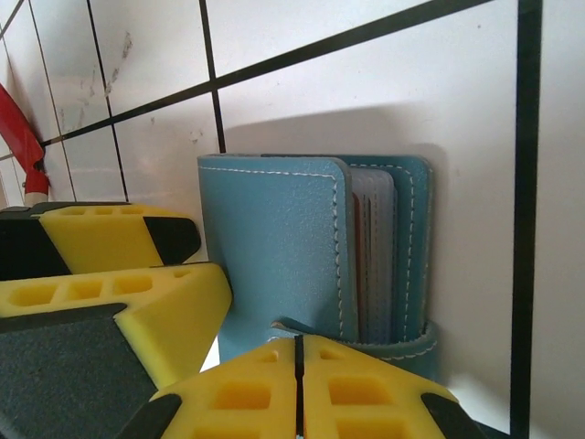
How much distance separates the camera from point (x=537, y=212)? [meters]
The camera is 0.072 meters from point (x=537, y=212).
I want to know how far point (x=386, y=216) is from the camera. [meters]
That's 0.086 meters.
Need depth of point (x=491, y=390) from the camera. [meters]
It's about 0.086 meters away.
